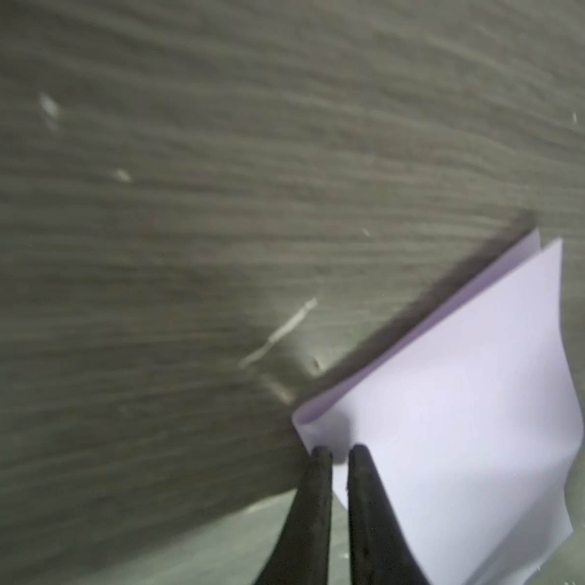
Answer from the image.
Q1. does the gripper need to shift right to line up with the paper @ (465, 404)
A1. yes

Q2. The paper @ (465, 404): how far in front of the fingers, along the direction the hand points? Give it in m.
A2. 0.025

